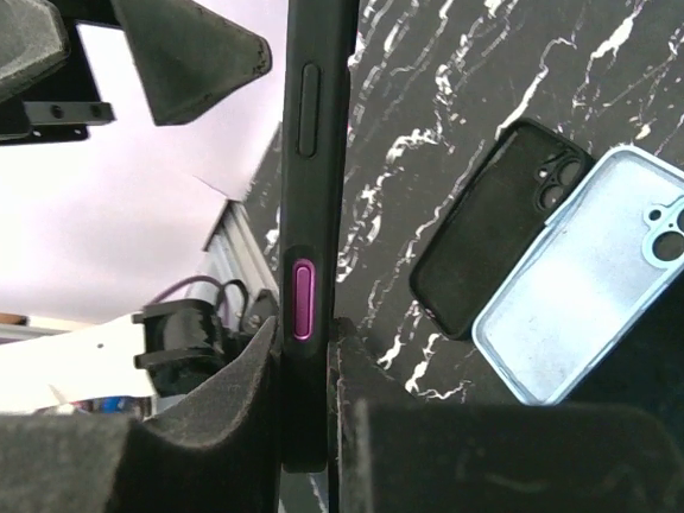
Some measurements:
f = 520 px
Could you tell me how long the light blue case @ [588, 278] is in the real world? Answer: 0.151 m.
What does the light blue case @ [588, 278] measure across? Answer: 0.074 m.
How far into the scene is the light blue case @ [588, 278], counting from the camera? Answer: 0.293 m.
Actual length of the black phone case @ [491, 228], please. Answer: 0.153 m.
Please tell me the depth of the black phone case @ [491, 228] as seen from the camera. Answer: 0.357 m.
